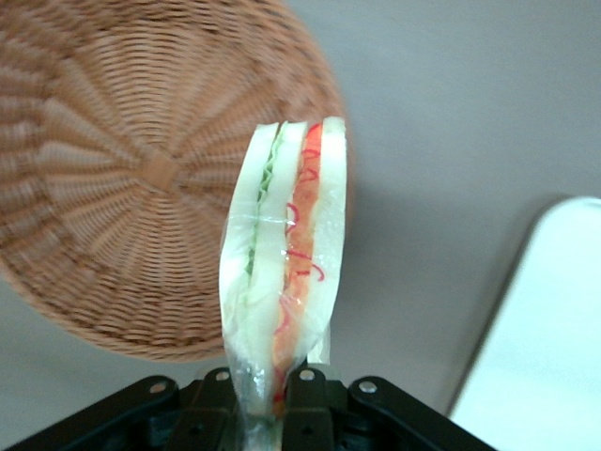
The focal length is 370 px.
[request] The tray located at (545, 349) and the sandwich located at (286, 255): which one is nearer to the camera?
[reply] the sandwich
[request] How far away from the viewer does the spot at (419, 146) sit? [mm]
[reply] Maybe 284 millimeters.
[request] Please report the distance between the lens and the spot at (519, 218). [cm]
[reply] 29.2 centimeters, roughly.
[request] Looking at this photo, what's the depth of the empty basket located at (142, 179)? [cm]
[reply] The depth is 29.5 centimeters.
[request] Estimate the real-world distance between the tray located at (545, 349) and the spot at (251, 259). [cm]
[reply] Approximately 30.7 centimeters.
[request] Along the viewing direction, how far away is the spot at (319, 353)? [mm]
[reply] It's about 129 millimeters away.
